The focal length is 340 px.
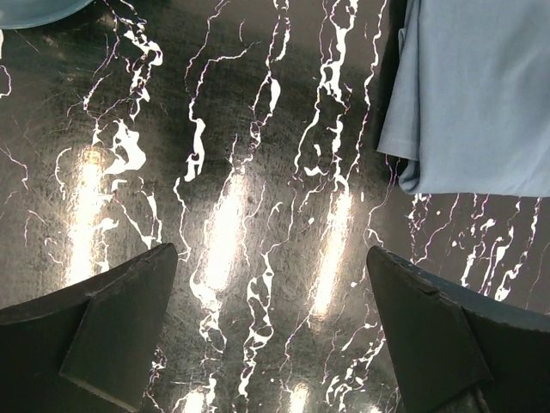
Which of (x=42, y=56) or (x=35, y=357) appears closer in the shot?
(x=35, y=357)

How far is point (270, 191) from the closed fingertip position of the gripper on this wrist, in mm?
163

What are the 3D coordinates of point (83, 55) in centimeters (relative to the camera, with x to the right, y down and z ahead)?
(-14.1, -11.3, 24.2)

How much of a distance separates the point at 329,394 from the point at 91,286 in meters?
0.364

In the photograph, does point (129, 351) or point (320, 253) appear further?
point (320, 253)

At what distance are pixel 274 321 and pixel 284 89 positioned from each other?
0.731 ft

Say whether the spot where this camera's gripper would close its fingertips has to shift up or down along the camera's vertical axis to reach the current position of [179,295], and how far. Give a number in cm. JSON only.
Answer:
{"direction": "down", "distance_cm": 5.8}

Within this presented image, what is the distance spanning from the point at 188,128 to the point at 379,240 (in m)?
0.224

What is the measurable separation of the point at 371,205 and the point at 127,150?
0.770 feet

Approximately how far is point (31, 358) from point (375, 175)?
0.320 m

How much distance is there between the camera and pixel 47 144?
0.247m

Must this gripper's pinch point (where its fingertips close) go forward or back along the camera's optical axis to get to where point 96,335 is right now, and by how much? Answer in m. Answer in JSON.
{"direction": "back", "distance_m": 0.064}

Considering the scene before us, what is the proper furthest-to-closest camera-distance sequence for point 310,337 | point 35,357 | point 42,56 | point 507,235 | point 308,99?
point 507,235 → point 310,337 → point 308,99 → point 42,56 → point 35,357

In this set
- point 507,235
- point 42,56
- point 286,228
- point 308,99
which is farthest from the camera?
point 507,235

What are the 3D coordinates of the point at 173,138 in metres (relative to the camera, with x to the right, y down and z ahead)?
(-0.084, -0.058, 0.273)

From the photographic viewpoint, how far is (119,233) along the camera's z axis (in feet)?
0.905

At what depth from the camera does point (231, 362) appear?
1.096 ft

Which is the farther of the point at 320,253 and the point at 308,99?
the point at 320,253

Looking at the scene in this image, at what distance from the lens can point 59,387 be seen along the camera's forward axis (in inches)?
2.85

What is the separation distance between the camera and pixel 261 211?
310mm

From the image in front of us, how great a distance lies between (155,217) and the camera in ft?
0.925

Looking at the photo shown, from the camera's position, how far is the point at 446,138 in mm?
312

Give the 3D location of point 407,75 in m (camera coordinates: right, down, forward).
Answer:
(0.120, -0.123, 0.304)

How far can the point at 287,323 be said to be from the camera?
34.5 centimetres

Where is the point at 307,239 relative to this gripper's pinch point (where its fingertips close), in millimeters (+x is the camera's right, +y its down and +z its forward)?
(32, 10, 181)

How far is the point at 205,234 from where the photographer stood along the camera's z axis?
29.8cm

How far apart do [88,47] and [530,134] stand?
41.9cm
